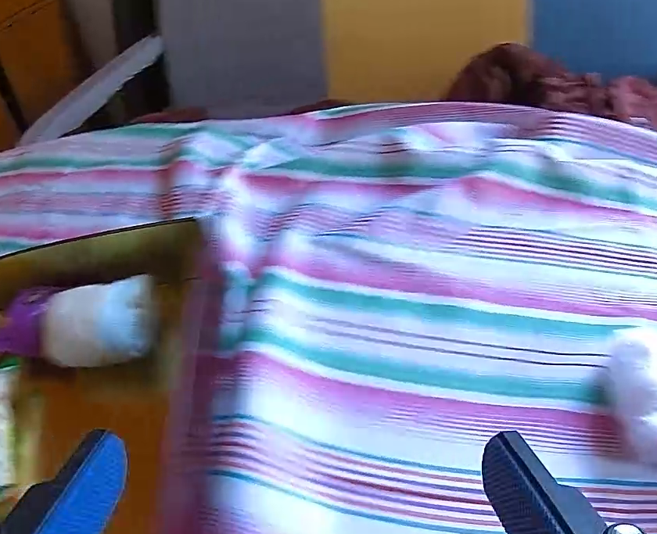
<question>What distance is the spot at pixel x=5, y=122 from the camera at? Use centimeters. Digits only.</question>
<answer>104.4</answer>
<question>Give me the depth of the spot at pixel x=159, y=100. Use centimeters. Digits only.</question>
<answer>103.6</answer>
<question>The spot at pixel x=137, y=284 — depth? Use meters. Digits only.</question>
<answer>0.277</answer>
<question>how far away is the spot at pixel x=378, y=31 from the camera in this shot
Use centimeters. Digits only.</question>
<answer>81.6</answer>
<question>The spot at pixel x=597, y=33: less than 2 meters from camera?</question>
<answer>yes</answer>
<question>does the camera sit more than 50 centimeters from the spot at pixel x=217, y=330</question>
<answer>no</answer>
